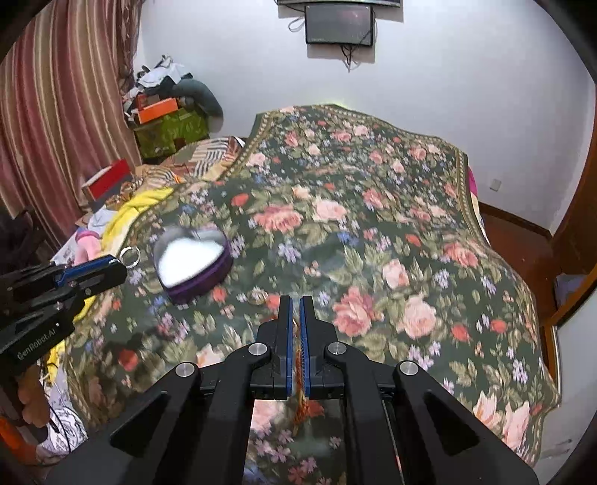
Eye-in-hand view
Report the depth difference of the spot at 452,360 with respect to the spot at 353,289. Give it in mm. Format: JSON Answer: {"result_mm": -108}
